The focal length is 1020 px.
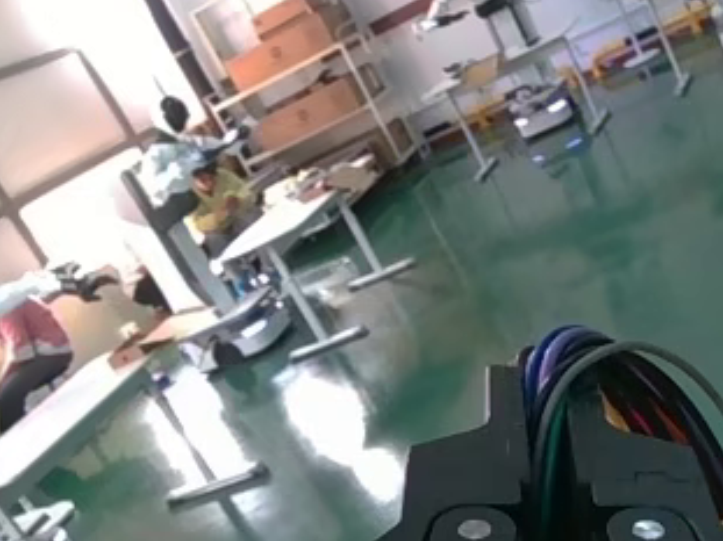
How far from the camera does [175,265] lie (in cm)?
619.9

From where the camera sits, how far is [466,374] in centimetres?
424.5

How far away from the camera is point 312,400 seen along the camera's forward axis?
489.4cm

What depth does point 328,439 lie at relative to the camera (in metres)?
4.359

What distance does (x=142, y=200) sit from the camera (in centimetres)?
622.7

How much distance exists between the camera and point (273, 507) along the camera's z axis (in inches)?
158.58

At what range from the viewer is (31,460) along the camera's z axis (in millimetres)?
3554

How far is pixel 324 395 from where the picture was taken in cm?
484.3
